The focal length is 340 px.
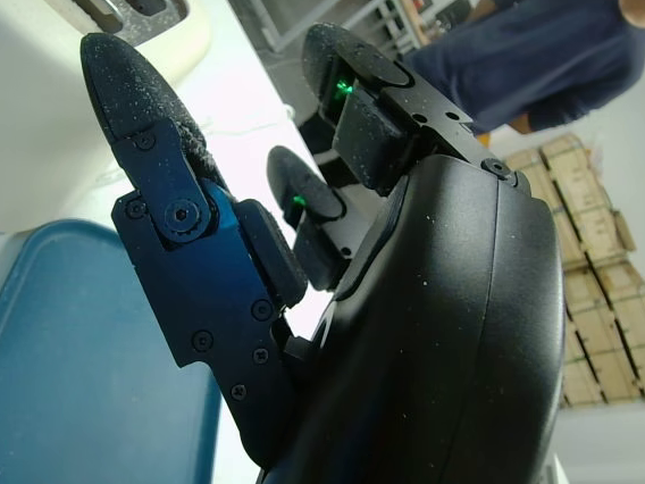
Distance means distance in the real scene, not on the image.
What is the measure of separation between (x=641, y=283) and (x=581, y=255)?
49.7 centimetres

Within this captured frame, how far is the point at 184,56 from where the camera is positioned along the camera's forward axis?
16.7 cm

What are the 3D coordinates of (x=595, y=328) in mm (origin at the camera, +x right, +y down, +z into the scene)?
(2422, 770, 3038)

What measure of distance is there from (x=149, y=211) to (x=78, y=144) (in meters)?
0.125

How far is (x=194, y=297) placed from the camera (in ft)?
0.246

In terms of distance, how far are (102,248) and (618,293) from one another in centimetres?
382.7

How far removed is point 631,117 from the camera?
2817mm

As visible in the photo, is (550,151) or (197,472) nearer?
(197,472)

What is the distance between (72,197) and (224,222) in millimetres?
197

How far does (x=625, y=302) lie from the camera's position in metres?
2.913

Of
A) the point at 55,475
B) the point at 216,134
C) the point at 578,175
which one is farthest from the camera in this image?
the point at 578,175

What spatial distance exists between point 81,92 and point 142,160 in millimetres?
85

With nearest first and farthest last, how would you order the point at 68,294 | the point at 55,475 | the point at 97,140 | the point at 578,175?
the point at 97,140
the point at 55,475
the point at 68,294
the point at 578,175

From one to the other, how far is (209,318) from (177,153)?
3.7 centimetres

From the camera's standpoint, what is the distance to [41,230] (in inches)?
8.65

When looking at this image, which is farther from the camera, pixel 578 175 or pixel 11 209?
pixel 578 175

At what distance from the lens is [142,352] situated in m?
0.254

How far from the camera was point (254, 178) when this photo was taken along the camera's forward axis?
0.438 metres

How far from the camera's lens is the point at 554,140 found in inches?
116.08

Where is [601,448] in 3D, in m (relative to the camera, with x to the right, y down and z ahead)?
(2.562, 1.894, 3.122)

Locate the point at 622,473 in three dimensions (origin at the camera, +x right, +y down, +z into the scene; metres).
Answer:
(2.743, 2.111, 3.067)

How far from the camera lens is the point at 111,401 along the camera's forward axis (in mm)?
228

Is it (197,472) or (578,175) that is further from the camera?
(578,175)
